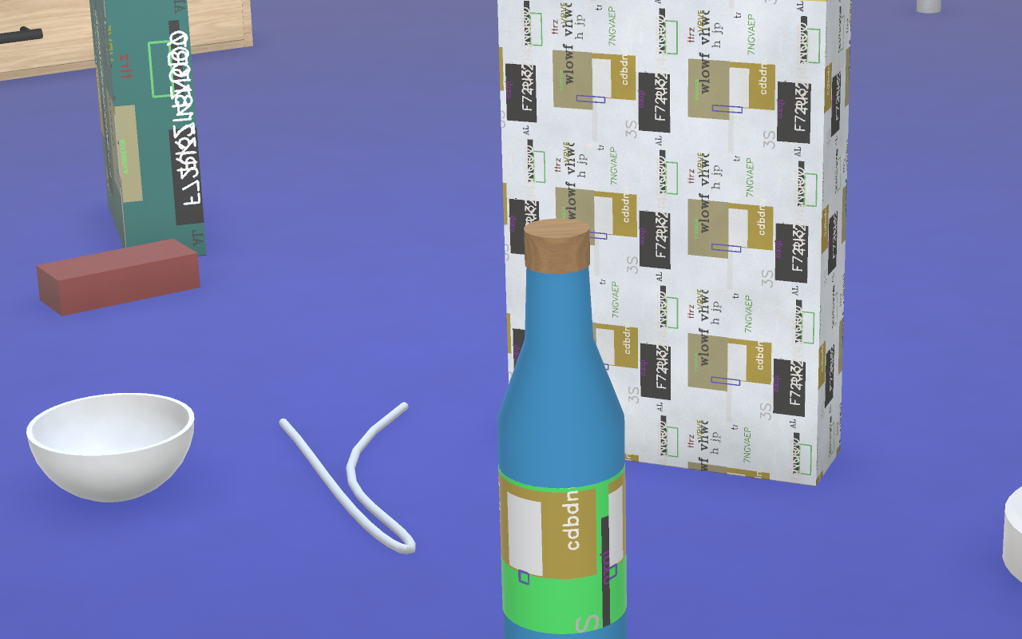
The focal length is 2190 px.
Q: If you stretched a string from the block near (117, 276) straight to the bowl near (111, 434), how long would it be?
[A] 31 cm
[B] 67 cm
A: [A]
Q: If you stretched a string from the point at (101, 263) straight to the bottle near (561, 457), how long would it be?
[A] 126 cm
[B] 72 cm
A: [B]
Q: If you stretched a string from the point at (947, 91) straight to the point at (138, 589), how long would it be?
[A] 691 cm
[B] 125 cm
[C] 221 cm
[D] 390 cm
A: [B]
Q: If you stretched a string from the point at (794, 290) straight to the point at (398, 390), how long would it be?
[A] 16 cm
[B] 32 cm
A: [B]
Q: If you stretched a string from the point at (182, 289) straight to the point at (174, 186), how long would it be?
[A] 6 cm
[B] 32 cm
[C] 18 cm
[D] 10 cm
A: [D]
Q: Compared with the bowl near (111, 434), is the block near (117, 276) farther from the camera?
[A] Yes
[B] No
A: [A]
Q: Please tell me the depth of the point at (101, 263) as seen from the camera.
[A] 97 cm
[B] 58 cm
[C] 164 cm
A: [C]
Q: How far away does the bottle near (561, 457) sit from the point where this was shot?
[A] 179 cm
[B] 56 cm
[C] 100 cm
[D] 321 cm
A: [C]
